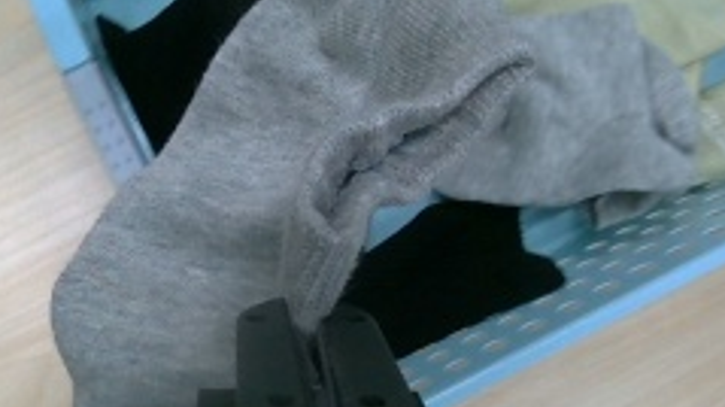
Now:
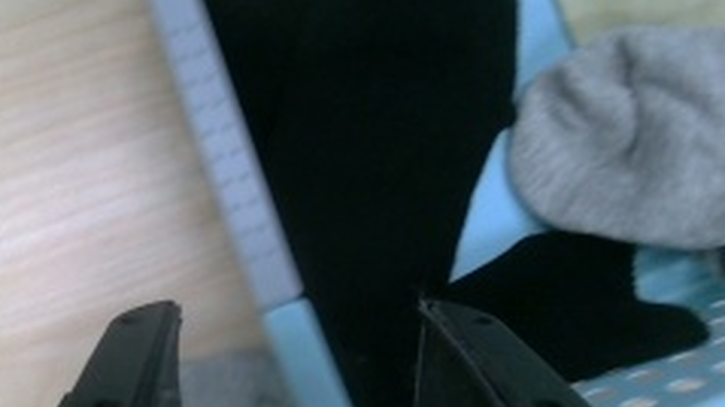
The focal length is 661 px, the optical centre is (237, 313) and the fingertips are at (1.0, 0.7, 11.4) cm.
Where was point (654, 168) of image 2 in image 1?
[522, 140]
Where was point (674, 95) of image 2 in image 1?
[533, 76]
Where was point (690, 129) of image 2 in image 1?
[546, 105]
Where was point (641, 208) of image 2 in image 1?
[513, 175]
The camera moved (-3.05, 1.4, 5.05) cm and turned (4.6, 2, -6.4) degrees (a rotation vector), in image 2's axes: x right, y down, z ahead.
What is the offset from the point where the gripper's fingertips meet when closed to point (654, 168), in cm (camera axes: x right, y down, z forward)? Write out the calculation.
Same point in image 1: (522, 140)
Lens distortion: small
Corrected for the turn = (522, 140) rotated by (-4.6, -2, 6.4) degrees = (505, 228)
Disparity in x = 505 − 654 = -149 px
Pixels from centre = 505 − 237 = 268 px
Depth = (focal length × move right − pixels from centre × move ahead) ÷ disparity = (661 × (-3.05) − 268 × 5.05) ÷ (-149) = (-2016.05 − 1353.4) ÷ (-149) = -3369.45 ÷ (-149) = 22.6 cm
Right of the camera = (x − centre x) × depth ÷ focal length = (654 − 237) × 22.6 ÷ 661 = 14.3 cm
Down from the camera = (y − centre y) × depth ÷ focal length = (168 − 313) × 22.6 ÷ 661 = -5.0 cm
From the fingertips = (right, down, depth) − fingertips = (14.3, -5.0, 22.6) − (1.0, 0.7, 11.4) = (13.3, -5.7, 11.2) cm
Would closing now pinch that exact spot? no
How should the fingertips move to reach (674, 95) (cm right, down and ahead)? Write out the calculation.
Same point in image 1: (533, 76)
Lens distortion: small
Corrected for the turn = (533, 76) rotated by (-4.6, -2, 6.4) degrees = (520, 169)
Disparity in x = 520 − 674 = -154 px
Pixels from centre = 520 − 237 = 283 px
Depth = (focal length × move right − pixels from centre × move ahead) ÷ disparity = (661 × (-3.05) − 283 × 5.05) ÷ (-154) = (-2016.05 − 1429.15) ÷ (-154) = -3445.2 ÷ (-154) = 22.4 cm
Right of the camera ≈ 15.0 cm
Down from the camera ≈ -7.5 cm
From the fingertips = (right, down, depth) − fingertips = (15.0, -7.5, 22.4) − (1.0, 0.7, 11.4) = (14.0, -8.2, 11.0) cm
Would closing now pinch that exact spot? no
